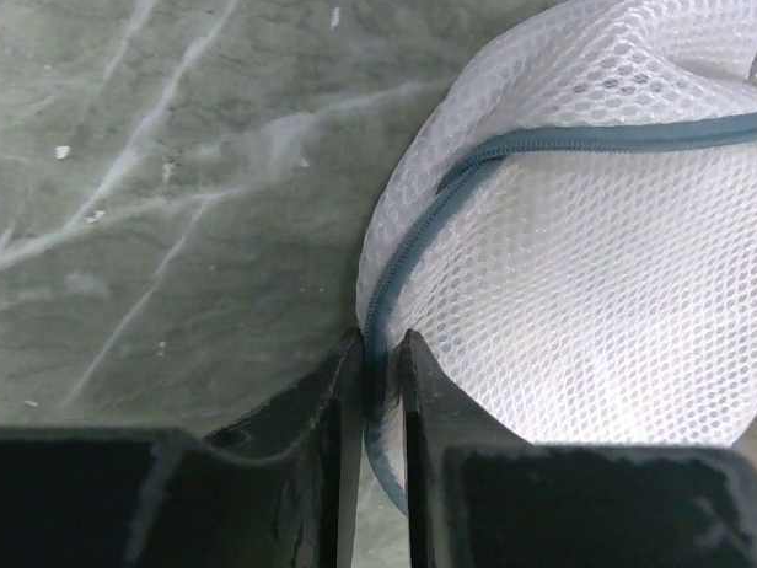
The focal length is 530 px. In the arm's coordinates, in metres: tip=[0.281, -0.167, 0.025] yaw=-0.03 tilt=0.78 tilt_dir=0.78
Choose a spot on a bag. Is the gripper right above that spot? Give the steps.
Bag: pixel (624, 273)
Spot straight below the gripper: (359, 320)
Gap right in the picture ≈ 0.068 m
Gap up in the picture ≈ 0.015 m
Picture right, in the arm's axes = (cos(yaw), sin(yaw)) = (cos(-0.03), sin(-0.03)) = (1.000, -0.030)
Picture up, in the arm's axes = (-sin(yaw), cos(yaw)) = (0.030, 1.000)
Move = gap right × picture right + gap up × picture up = 0.068 × (1.000, -0.030) + 0.015 × (0.030, 1.000) = (0.068, 0.013) m
Target = tip + move = (0.281, -0.167) + (0.068, 0.013) = (0.349, -0.154) m
Distance to move = √(0.068² + 0.013²) = 0.069 m
Lined up (within 0.02 m)? 0.069 ≥ 0.02, so no
